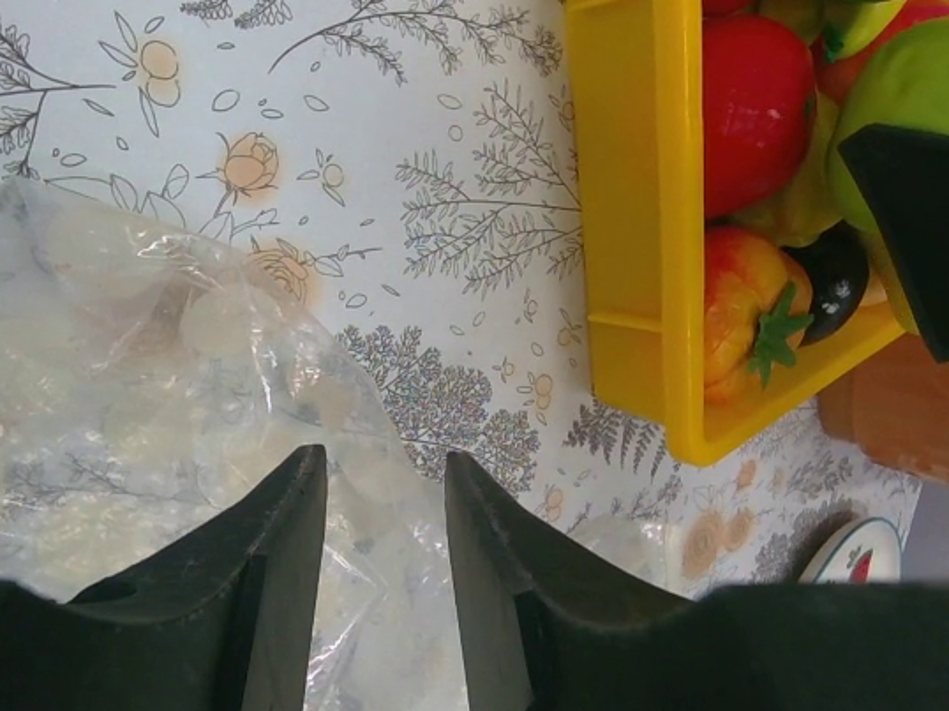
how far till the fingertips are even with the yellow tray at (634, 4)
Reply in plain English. For the fingertips to be even with the yellow tray at (634, 4), the arm must advance 173 mm.
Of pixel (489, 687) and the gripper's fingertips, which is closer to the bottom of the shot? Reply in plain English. Pixel (489, 687) is closer to the bottom edge than the gripper's fingertips.
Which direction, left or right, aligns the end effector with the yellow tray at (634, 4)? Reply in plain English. From the hand's current position, the yellow tray at (634, 4) is to the right.
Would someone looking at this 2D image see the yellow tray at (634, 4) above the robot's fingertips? Yes.
